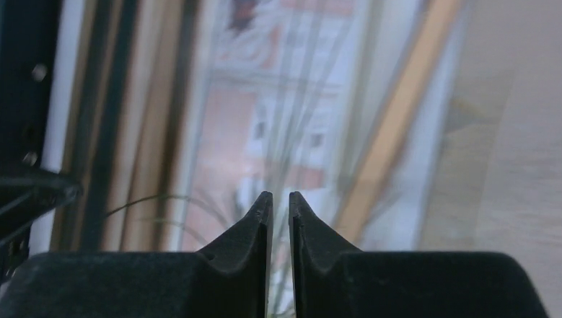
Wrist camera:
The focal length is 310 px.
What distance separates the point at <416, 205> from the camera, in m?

About 0.214 m.

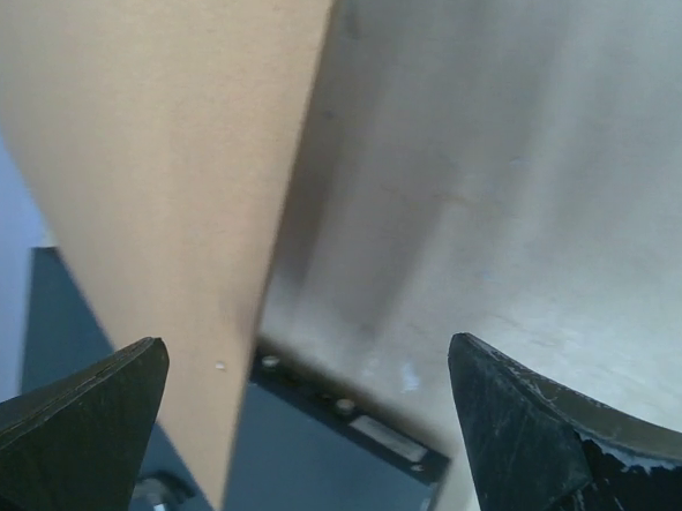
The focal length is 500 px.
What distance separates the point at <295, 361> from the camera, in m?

About 0.387 m.

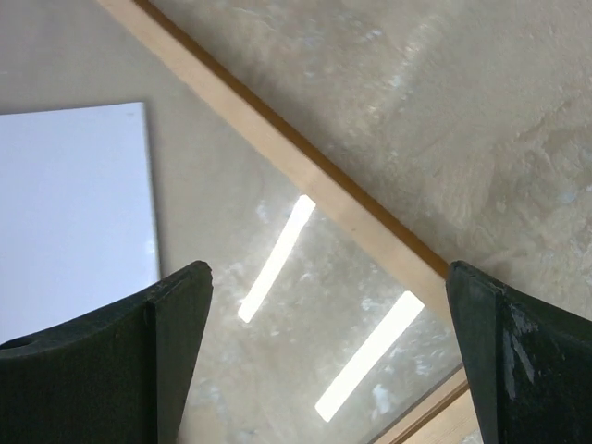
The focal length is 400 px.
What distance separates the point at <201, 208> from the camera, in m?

About 0.246 m.

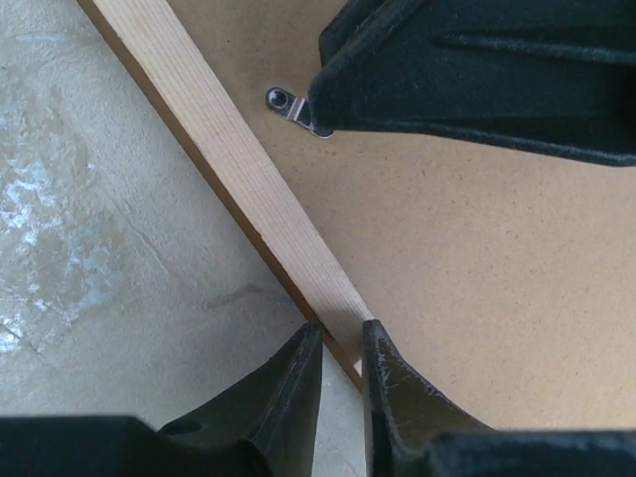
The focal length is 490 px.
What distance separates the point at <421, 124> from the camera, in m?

About 0.119 m.

